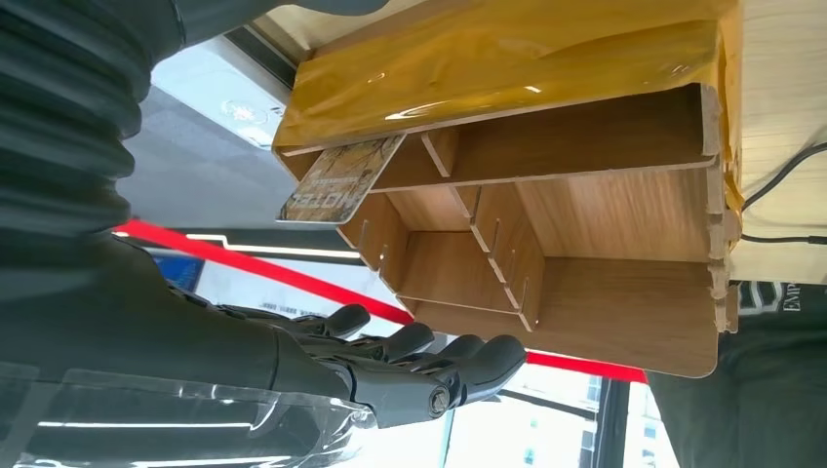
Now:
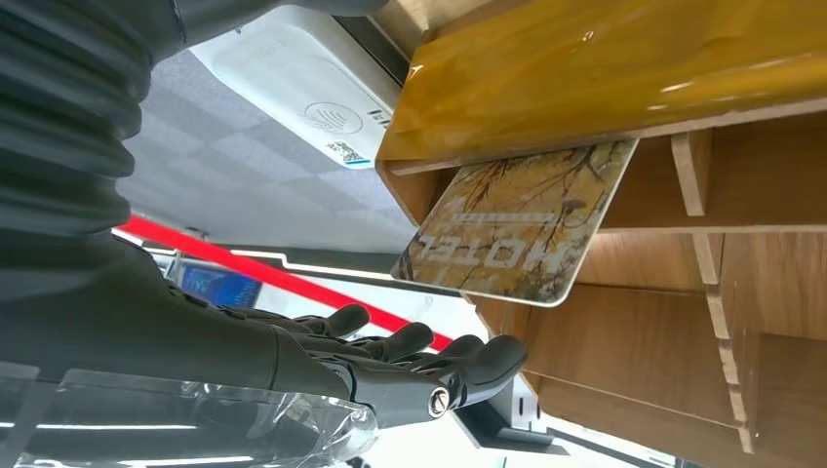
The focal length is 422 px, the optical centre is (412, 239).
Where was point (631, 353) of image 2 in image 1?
[464, 275]
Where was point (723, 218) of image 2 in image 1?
[459, 177]
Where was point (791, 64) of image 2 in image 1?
[454, 100]
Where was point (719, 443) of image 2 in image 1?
[517, 329]
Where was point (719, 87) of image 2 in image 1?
[432, 108]
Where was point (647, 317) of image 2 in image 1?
[475, 250]
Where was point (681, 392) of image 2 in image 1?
[490, 297]
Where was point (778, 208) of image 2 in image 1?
[479, 171]
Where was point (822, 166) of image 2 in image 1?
[498, 148]
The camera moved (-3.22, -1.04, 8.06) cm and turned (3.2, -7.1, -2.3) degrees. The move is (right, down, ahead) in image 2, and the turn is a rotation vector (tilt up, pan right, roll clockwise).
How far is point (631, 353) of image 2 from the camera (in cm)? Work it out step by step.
In image 1: (464, 275)
Lens distortion: small
Corrected for the turn = (464, 275) rotated by (-3.2, 7.1, 2.3) degrees = (517, 303)
Disparity in x = 517 - 631 = -114 px
Pixels from centre = 517 - 412 = 105 px
Depth = (focal length * move right - pixels from centre * move ahead) / disparity = (422 * (-3.22) - 105 * 8.06) / (-114) = (-1358.84 - 846.3) / (-114) = -2205.14 / (-114) = 19.3 cm
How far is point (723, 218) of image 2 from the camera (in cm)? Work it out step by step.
In image 1: (459, 177)
Lens distortion: small
Corrected for the turn = (459, 177) rotated by (-3.2, 7.1, 2.3) degrees = (515, 203)
Disparity in x = 515 - 723 = -208 px
Pixels from centre = 515 - 412 = 103 px
Depth = (focal length * move right - pixels from centre * move ahead) / disparity = (422 * (-3.22) - 103 * 8.06) / (-208) = (-1358.84 - 830.18) / (-208) = -2189.02 / (-208) = 10.5 cm
